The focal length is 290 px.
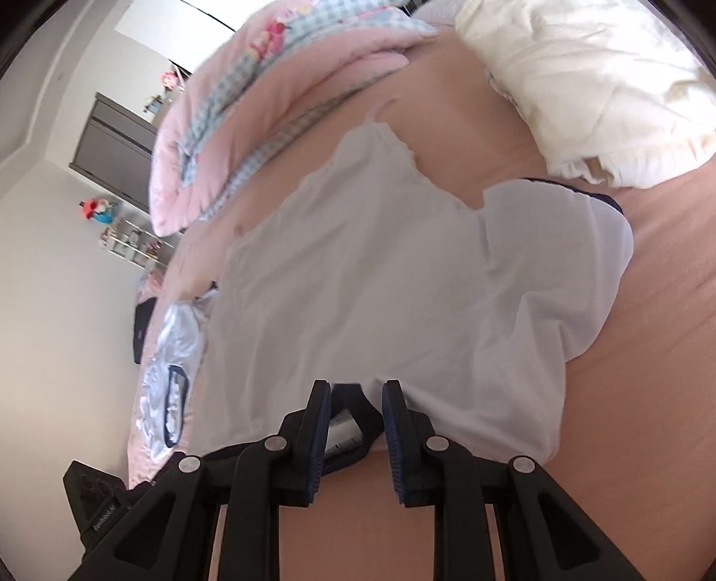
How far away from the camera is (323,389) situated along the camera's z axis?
11.3 cm

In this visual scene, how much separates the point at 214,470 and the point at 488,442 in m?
0.109

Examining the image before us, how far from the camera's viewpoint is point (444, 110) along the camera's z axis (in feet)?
0.941

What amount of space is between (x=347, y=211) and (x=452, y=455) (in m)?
0.264

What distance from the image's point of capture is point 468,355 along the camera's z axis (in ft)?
0.460

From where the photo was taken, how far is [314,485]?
6.6 cm

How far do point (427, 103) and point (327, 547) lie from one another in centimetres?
48.7

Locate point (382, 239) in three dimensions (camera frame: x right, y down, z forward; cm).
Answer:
(2.0, -4.2, 23.5)

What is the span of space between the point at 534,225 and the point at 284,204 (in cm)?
38.5

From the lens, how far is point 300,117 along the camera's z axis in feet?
1.942

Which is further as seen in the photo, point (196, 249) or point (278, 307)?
point (196, 249)

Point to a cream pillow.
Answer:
[591, 84]

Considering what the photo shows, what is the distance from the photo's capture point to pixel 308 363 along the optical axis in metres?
0.226

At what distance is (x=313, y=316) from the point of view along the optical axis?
0.251 metres

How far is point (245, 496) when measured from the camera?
0.051 metres

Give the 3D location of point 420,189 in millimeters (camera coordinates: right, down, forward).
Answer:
(54, -89, 236)

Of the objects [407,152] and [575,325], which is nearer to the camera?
[575,325]

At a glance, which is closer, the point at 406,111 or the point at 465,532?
the point at 465,532
